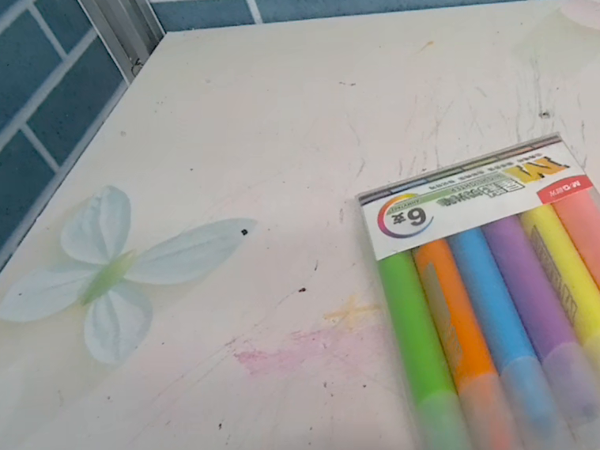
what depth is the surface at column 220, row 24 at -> roughly 0.440 metres
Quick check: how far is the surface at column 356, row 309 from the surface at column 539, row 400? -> roughly 0.087 metres
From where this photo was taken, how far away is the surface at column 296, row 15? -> roughly 0.417 metres
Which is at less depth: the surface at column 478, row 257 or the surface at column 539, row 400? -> the surface at column 539, row 400
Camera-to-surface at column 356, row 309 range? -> roughly 0.223 metres
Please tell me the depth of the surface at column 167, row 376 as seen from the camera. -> roughly 0.234 metres
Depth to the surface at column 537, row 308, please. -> roughly 0.178 metres
